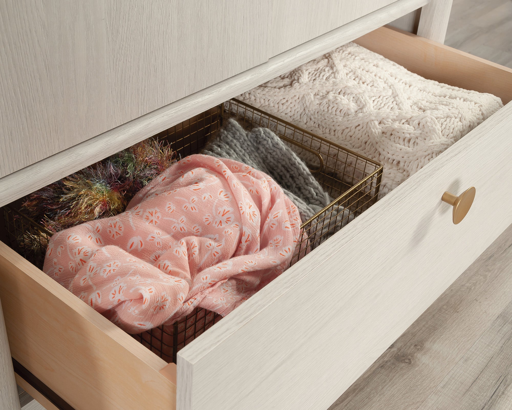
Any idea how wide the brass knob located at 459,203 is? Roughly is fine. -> 4 centimetres
